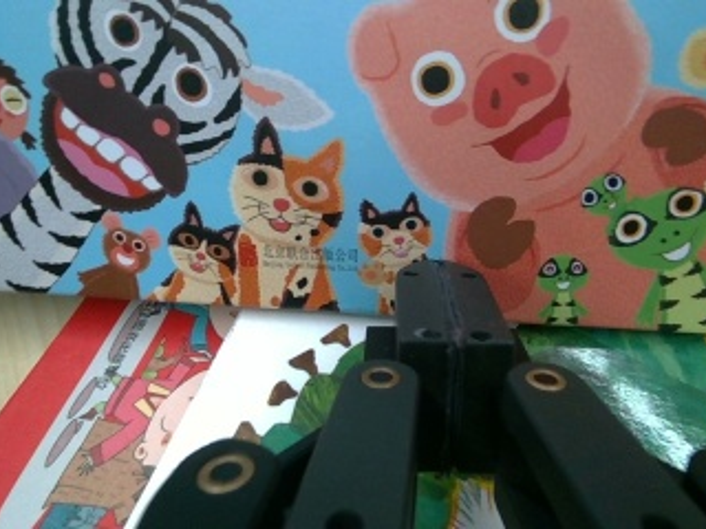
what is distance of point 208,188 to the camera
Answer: 9.5 centimeters.
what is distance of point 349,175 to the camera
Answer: 8.7 centimeters.
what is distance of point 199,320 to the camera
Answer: 13.6 centimeters.
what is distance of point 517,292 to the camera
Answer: 9.0 centimeters.
